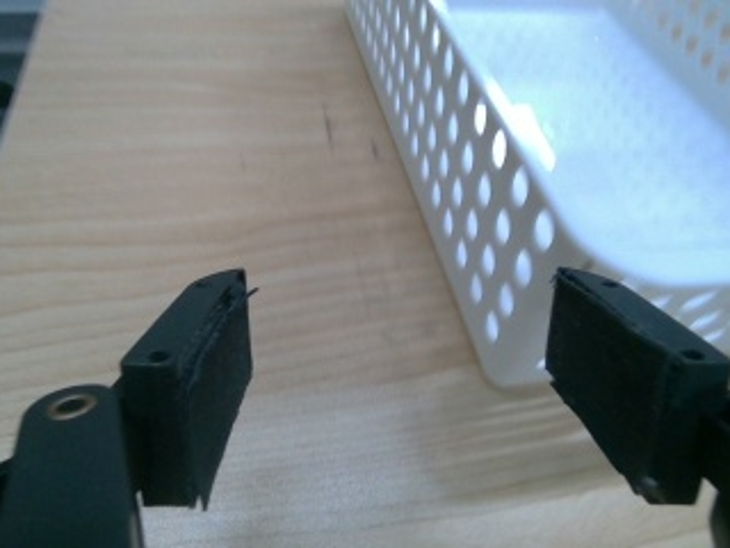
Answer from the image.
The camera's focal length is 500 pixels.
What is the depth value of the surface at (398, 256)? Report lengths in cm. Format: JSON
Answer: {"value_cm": 20.3}
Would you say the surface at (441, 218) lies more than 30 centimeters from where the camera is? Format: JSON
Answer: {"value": false}
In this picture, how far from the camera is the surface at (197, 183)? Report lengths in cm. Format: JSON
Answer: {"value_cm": 21.6}
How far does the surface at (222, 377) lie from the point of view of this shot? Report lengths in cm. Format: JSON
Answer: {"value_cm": 8.3}
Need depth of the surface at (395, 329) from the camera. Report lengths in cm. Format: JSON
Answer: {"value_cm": 18.2}
